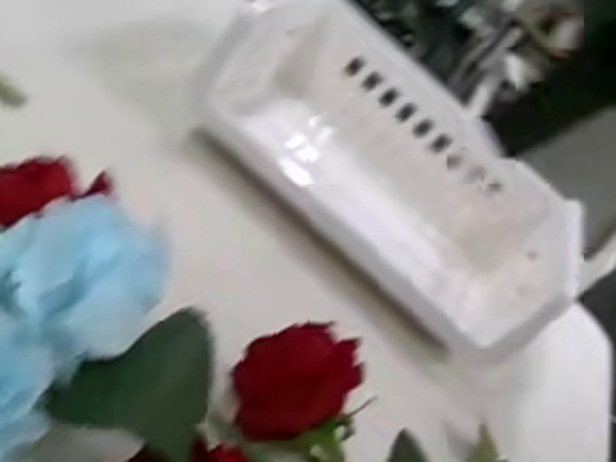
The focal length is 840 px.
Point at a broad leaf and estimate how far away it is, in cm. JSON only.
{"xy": [165, 386], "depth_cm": 35.8}
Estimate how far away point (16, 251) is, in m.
0.386
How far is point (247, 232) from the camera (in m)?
0.693
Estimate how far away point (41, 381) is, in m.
0.351
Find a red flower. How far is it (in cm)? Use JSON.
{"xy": [287, 386], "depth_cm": 50.5}
